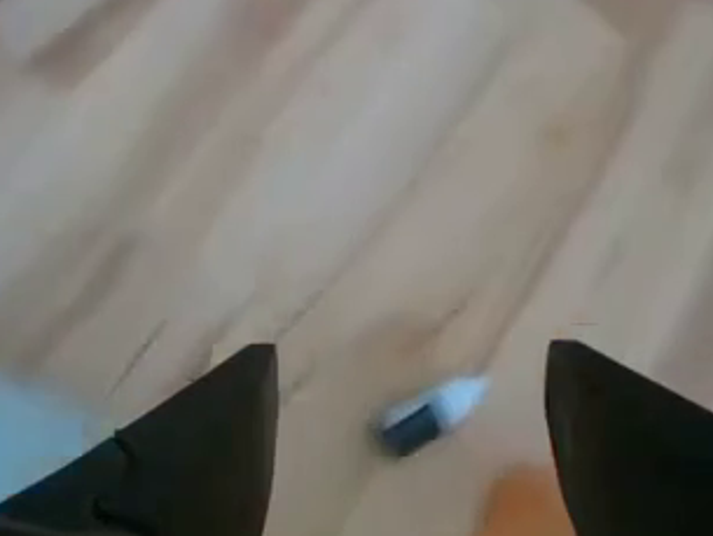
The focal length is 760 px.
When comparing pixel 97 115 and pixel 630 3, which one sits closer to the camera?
pixel 97 115

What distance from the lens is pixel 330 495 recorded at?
0.952ft

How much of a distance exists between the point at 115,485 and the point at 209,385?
1.01 inches

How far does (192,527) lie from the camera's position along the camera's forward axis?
6.8 cm

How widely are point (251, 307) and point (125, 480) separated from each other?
222 mm

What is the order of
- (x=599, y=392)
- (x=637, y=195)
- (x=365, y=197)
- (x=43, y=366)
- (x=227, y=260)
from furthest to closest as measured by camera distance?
(x=637, y=195)
(x=365, y=197)
(x=227, y=260)
(x=43, y=366)
(x=599, y=392)

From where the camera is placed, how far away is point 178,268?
280 millimetres

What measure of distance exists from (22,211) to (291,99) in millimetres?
110

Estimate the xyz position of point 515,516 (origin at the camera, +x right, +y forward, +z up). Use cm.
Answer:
(6.5, 31.5, -10.2)

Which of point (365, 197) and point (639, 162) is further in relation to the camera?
point (639, 162)

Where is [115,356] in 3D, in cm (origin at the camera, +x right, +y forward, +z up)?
(-8.6, 26.9, -3.1)

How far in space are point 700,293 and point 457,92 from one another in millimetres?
152

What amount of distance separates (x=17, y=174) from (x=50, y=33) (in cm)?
5.4

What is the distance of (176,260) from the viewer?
28.0 cm

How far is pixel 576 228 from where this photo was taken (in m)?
0.34

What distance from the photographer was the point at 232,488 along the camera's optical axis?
8.1 centimetres

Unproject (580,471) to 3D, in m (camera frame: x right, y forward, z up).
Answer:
(0.027, 0.093, -0.025)

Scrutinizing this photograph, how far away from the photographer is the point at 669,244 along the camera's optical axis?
0.36 meters

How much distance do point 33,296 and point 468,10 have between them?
0.22 metres

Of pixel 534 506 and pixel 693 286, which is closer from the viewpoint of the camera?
pixel 534 506

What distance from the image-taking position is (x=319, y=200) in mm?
301

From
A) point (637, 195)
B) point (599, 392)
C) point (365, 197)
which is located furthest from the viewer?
point (637, 195)

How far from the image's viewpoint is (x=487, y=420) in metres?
0.32
